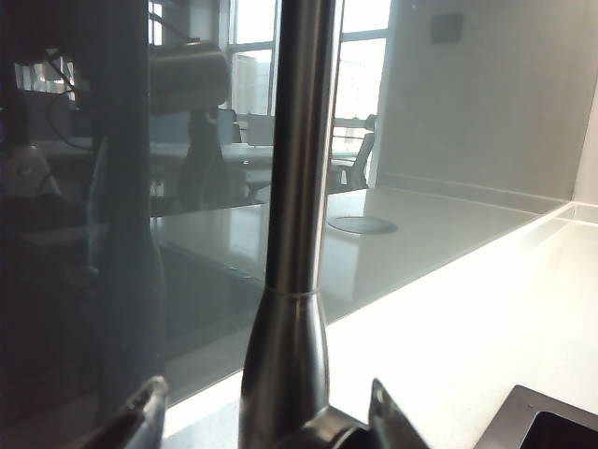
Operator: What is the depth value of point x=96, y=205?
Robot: 18.7 cm
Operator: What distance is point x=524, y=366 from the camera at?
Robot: 38.8 cm
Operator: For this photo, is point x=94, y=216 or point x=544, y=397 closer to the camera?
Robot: point x=94, y=216
